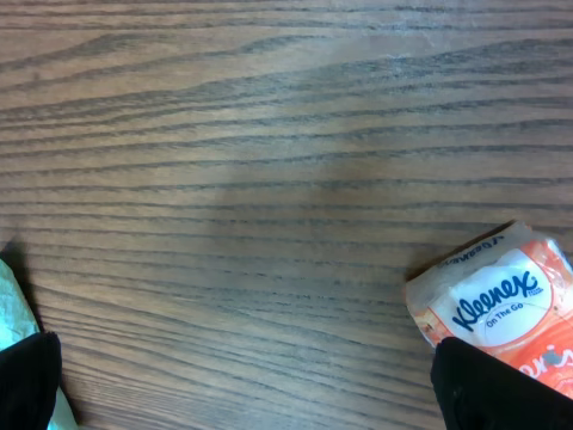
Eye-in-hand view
<question>To line up with the Kleenex pack at 522,312, should the gripper slide right or left?</question>
<answer>right</answer>
<question>Would a 0.02 meters forward shift leave the gripper's fingertips short of the Kleenex pack at 522,312? (Y/N)</question>
<answer>Y</answer>
